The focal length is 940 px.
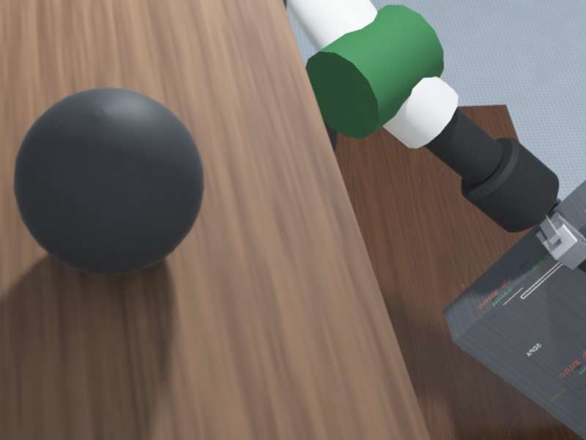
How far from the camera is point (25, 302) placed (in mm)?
290

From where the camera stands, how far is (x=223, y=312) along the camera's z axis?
0.290 m

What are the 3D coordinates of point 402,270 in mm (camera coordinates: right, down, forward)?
(137, 63, 1173)

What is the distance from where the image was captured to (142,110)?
26.9 centimetres

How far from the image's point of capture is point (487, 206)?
841 millimetres

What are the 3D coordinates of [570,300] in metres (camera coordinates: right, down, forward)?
(0.267, 0.077, 0.900)

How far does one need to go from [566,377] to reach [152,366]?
2.454 ft

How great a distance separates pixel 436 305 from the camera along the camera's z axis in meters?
1.140

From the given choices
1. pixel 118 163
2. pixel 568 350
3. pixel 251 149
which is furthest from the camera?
pixel 568 350

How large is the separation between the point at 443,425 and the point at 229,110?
75.9 cm

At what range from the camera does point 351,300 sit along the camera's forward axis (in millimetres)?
295

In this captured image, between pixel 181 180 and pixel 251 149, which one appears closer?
pixel 181 180

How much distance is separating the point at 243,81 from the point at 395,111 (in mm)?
431

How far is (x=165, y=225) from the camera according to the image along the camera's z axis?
10.58 inches

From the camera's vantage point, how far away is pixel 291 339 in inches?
11.21

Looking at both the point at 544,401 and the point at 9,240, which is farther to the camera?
the point at 544,401

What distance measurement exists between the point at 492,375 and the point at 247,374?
849 millimetres
